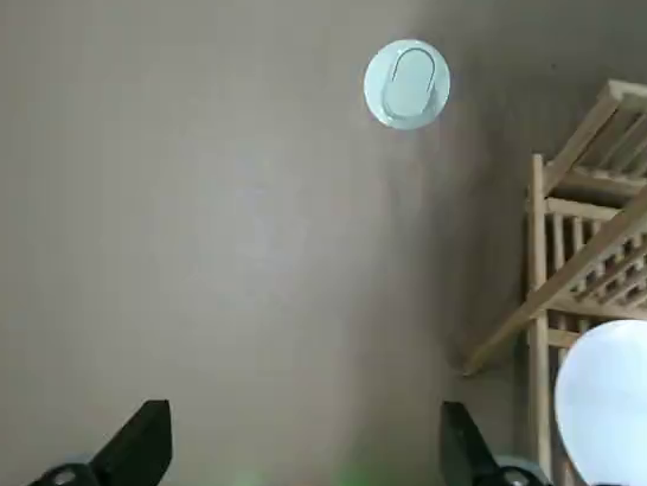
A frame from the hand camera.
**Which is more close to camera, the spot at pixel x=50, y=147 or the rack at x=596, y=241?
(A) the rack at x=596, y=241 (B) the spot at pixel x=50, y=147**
A

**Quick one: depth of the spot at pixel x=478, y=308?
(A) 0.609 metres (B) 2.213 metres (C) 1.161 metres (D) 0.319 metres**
A

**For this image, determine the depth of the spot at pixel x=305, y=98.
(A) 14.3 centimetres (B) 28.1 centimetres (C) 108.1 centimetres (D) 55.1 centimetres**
D

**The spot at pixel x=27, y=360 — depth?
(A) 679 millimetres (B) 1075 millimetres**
A

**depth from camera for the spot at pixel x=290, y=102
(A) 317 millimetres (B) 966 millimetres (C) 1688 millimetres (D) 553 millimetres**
D

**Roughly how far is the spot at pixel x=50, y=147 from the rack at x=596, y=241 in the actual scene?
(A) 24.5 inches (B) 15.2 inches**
A

